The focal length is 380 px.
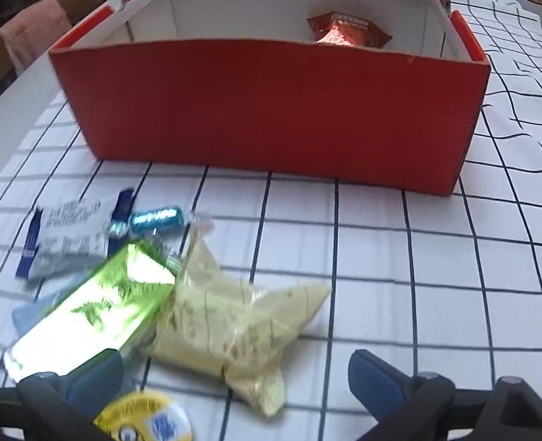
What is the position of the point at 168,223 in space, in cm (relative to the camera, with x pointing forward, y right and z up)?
(23.7, -6.4, -0.1)

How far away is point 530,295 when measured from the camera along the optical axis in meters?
0.201

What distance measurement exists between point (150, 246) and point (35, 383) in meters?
0.141

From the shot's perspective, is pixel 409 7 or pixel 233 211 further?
pixel 409 7

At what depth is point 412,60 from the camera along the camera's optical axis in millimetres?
176

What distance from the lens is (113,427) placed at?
157 mm

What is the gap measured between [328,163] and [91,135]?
181 mm

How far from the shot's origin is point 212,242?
240 millimetres

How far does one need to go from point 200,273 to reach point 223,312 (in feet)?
0.080

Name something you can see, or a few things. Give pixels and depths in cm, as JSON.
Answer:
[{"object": "red box", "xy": [272, 117], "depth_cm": 23.2}, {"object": "red snack", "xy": [345, 31], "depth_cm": 31.5}, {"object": "pale yellow packet", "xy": [235, 325], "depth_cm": 15.9}]

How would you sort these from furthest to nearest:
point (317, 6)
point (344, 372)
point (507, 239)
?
point (317, 6) → point (507, 239) → point (344, 372)

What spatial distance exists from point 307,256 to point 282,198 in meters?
0.049

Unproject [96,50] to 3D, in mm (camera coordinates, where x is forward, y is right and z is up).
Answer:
(209, -106, 109)

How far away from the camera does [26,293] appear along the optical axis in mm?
222

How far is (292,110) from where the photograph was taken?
0.738ft

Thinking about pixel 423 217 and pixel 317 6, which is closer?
pixel 423 217

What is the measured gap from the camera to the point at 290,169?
0.885 feet

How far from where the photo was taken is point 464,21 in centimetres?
20.9
